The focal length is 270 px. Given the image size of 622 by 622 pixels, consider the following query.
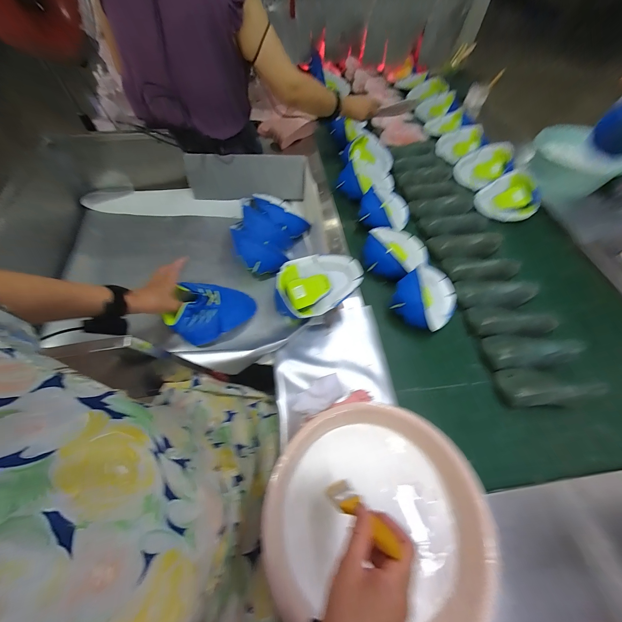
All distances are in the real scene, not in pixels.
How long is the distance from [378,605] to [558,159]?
5.084 feet

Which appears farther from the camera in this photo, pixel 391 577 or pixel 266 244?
pixel 266 244

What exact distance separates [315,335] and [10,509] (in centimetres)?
53.2

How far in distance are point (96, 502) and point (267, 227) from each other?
2.099 feet

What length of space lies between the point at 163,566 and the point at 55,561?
85 millimetres

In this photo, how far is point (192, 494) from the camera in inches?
10.93

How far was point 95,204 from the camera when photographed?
0.839m

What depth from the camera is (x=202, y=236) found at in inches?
32.78

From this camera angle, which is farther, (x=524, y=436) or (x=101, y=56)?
(x=101, y=56)

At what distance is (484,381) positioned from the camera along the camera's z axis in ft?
2.107

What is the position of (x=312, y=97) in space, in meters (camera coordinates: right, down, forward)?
(0.006, -0.691, 0.859)

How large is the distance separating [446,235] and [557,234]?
39.3 cm

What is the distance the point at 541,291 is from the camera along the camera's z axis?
786mm

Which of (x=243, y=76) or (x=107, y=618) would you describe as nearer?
(x=107, y=618)

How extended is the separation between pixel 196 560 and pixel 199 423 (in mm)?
259

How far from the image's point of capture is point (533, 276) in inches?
31.95

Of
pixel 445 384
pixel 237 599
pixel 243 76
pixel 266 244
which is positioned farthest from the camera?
pixel 243 76

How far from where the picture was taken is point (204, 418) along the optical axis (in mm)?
499

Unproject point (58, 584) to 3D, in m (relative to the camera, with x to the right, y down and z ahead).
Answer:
(-0.147, 0.159, 0.154)

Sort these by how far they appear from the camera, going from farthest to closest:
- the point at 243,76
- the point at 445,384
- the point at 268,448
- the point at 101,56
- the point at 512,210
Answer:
the point at 101,56, the point at 512,210, the point at 243,76, the point at 445,384, the point at 268,448

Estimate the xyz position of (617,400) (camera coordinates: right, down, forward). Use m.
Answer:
(0.705, 0.206, 0.611)

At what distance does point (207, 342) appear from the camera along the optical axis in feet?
1.954

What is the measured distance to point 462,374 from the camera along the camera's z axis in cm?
65.1
